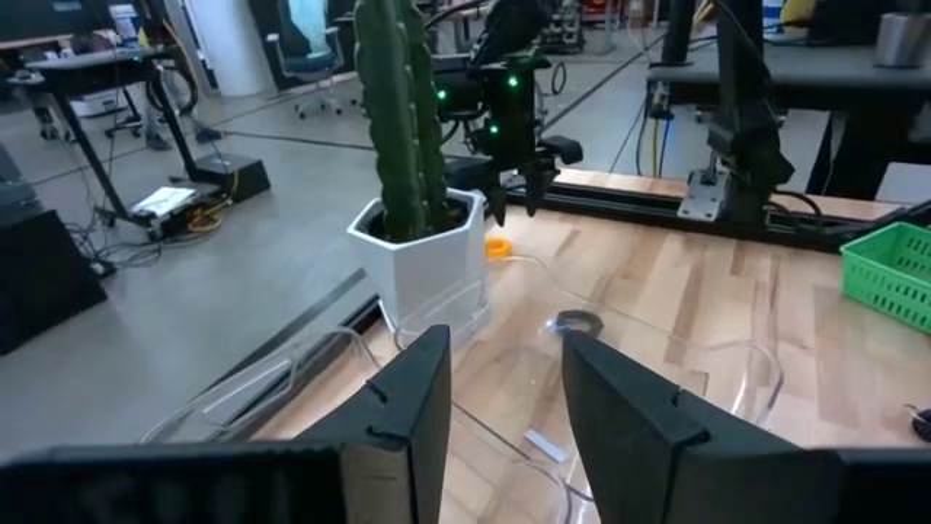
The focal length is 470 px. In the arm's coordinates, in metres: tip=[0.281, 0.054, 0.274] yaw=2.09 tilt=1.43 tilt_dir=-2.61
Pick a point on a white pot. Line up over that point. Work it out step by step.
White pot: pixel (418, 268)
Where the gripper would land: below the image
Gap right in the image: about -0.067 m
Gap up in the image: about 0.312 m
Image right, in the arm's axes = (cos(yaw), sin(yaw)) = (cos(2.09), sin(2.09)) = (-0.496, 0.868)
Image up, in the arm's axes = (-sin(yaw), cos(yaw)) = (-0.868, -0.496)
Move = gap right * image right + gap up * image up = -0.067 * (-0.496, 0.868) + 0.312 * (-0.868, -0.496) = (-0.238, -0.213) m
New position = tip + move = (0.281, 0.054) + (-0.238, -0.213) = (0.043, -0.159) m
Distance to move = sqrt((-0.238)^2 + (-0.213)^2) = 0.319 m
Lined up before the move (within 0.02 m)? 0.319 >= 0.02, so no
